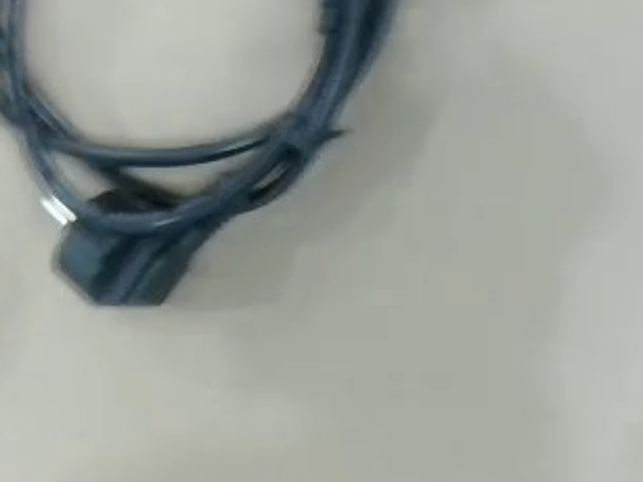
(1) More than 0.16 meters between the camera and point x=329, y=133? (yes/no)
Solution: yes
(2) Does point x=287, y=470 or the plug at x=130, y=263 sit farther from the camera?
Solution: My answer is point x=287, y=470.
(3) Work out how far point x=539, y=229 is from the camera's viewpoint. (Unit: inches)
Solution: Point x=539, y=229 sits about 10.5 inches away.
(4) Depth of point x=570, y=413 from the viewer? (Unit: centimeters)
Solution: About 27.5 centimeters.
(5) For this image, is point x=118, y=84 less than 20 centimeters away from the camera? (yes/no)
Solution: no
